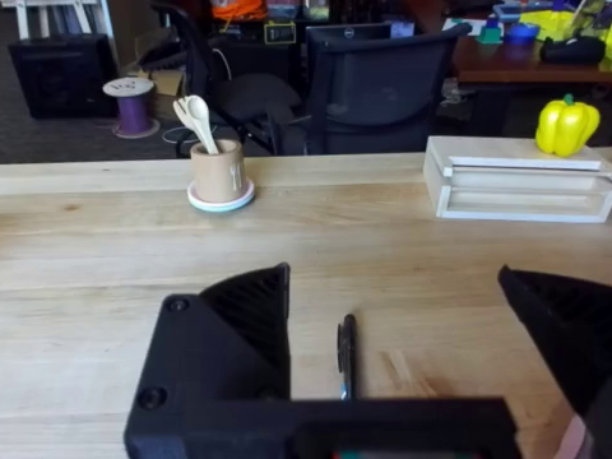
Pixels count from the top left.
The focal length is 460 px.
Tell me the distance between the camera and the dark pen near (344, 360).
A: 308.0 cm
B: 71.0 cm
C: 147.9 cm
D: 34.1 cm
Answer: D
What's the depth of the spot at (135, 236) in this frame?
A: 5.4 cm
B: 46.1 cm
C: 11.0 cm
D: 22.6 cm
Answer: B
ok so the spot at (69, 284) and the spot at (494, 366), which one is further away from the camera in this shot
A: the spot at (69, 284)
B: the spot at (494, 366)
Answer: A
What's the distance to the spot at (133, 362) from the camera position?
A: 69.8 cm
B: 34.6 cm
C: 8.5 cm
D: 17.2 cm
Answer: B
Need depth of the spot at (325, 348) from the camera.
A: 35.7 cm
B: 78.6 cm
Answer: A
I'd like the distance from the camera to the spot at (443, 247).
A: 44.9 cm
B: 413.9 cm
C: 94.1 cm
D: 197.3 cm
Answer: A
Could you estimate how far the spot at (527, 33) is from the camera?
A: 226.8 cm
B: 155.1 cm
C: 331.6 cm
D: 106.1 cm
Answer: B
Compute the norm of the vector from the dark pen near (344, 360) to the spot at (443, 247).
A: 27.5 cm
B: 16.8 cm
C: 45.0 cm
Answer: B
